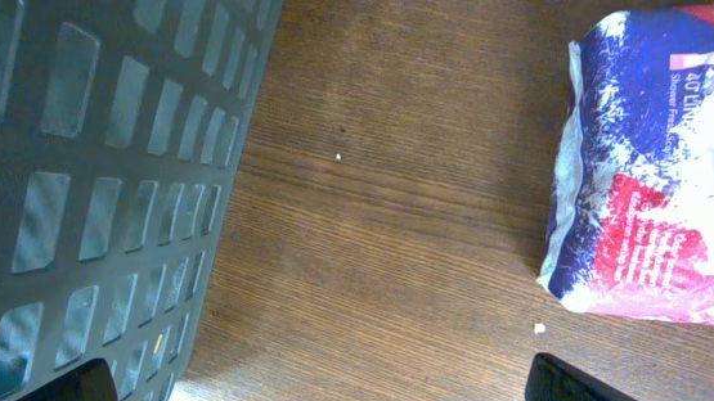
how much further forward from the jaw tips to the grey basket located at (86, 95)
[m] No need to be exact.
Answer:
0.05 m
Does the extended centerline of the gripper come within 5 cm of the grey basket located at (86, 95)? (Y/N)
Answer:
N
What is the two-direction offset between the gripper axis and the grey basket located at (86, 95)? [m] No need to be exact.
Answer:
0.06 m to the left, 0.06 m up
